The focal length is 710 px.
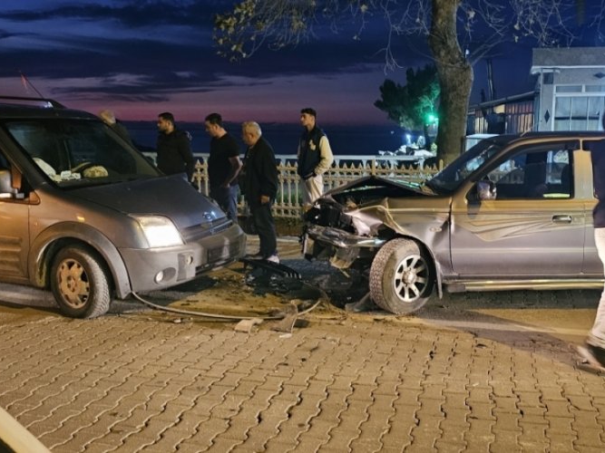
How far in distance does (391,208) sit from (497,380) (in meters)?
2.27

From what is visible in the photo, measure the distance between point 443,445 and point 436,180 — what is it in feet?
13.5

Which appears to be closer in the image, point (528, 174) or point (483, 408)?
point (483, 408)

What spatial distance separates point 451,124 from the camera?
1211cm

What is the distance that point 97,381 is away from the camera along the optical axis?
4.95 m

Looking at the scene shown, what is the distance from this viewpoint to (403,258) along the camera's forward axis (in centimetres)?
681

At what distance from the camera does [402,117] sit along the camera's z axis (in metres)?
41.3

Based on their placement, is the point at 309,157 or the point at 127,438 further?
the point at 309,157

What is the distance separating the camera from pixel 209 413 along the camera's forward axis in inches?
173

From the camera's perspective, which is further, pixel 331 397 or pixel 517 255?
pixel 517 255

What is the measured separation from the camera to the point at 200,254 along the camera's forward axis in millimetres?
6888

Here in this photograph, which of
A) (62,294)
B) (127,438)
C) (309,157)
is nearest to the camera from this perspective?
(127,438)

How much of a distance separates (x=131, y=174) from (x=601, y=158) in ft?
15.6

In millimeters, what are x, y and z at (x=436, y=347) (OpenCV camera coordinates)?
(1113, 1005, 5906)

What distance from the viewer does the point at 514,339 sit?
621 centimetres

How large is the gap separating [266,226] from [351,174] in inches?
180

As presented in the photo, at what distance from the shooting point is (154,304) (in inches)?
275

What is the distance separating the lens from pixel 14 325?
6468 mm

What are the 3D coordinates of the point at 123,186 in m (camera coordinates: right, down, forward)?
(-1.81, -0.41, 7.15)

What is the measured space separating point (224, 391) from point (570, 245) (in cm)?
390

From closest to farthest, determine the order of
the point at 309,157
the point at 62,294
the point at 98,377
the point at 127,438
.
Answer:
the point at 127,438
the point at 98,377
the point at 62,294
the point at 309,157

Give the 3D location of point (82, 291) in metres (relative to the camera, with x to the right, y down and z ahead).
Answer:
(-2.08, 0.61, 6.64)

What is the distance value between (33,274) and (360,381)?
3529 mm
